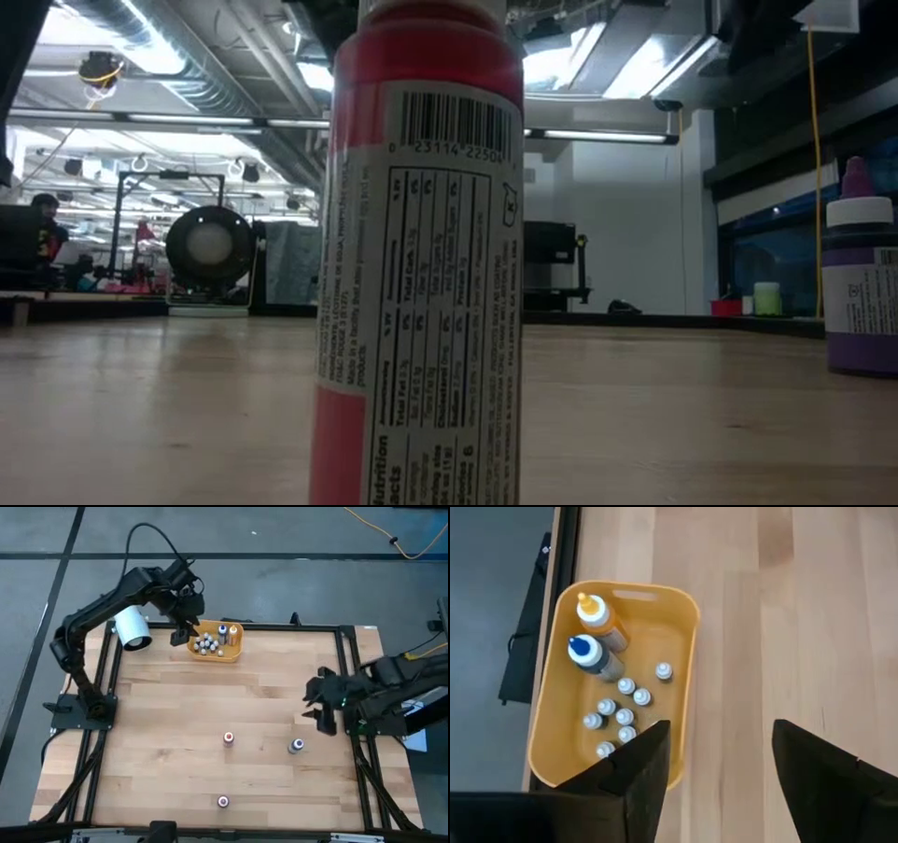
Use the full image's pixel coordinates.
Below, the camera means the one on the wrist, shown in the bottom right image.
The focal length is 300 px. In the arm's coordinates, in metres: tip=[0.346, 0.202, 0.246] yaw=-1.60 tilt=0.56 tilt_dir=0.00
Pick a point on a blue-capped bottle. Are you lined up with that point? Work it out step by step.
Blue-capped bottle: at (592, 657)
Where the gripper would land: (708, 740)
Error right in the image ≈ -0.107 m
Error up in the image ≈ 0.072 m
Image right, in the arm's axes = (cos(yaw), sin(yaw)) = (cos(-1.60), sin(-1.60)) = (-0.029, -1.000)
Image up, in the arm's axes = (-sin(yaw), cos(yaw)) = (1.000, -0.029)
Move = error right × image right + error up × image up = -0.107 × (-0.029, -1.000) + 0.072 × (1.000, -0.029) = (0.075, 0.105) m
Goal = tip + move = (0.346, 0.202) + (0.075, 0.105) = (0.421, 0.307) m
Length of the move = √(0.075² + 0.105²) = 0.129 m
Lined up (within 0.02 m)? 0.129 ≥ 0.02, so no
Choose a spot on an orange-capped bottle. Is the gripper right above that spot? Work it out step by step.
Orange-capped bottle: at (599, 617)
Where the gripper would land: (708, 740)
Error right in the image ≈ -0.103 m
Error up in the image ≈ 0.112 m
Image right, in the arm's axes = (cos(yaw), sin(yaw)) = (cos(-1.60), sin(-1.60)) = (-0.029, -1.000)
Image up, in the arm's axes = (-sin(yaw), cos(yaw)) = (1.000, -0.029)
Move = error right × image right + error up × image up = -0.103 × (-0.029, -1.000) + 0.112 × (1.000, -0.029) = (0.115, 0.100) m
Goal = tip + move = (0.346, 0.202) + (0.115, 0.100) = (0.461, 0.302) m
Length of the move = √(0.115² + 0.100²) = 0.152 m
Lined up (within 0.02 m)? 0.152 ≥ 0.02, so no
